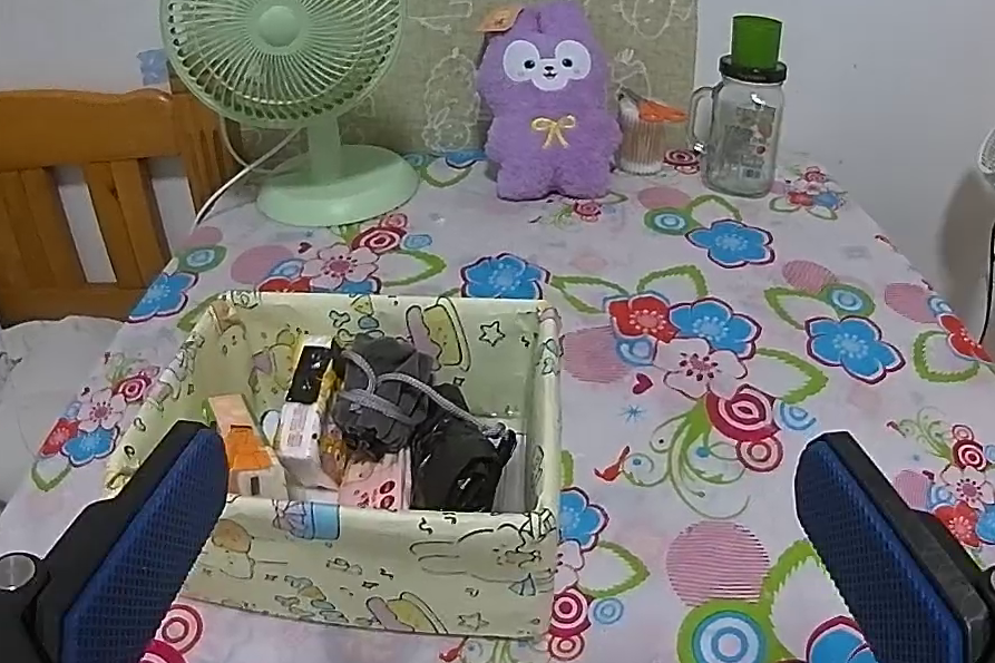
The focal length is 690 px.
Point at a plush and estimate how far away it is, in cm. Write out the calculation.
Position in the image: (544, 99)
Edge pixels: (486, 109), (606, 96)
Span in pixels = √((606 − 486)² + (109 − 96)²) = 121 px
Physical span ≈ 12.5 cm
Depth = focal length × physical span / span in pixels = 690 × 12.5 / 121 = 71.3 cm
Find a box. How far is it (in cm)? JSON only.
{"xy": [376, 553], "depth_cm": 25.1}
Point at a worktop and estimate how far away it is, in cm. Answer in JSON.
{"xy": [723, 233], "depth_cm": 63.4}
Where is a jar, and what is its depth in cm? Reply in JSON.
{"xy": [749, 110], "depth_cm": 66.6}
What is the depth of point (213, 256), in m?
0.609
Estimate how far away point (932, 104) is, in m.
0.811
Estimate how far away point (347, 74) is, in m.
0.577
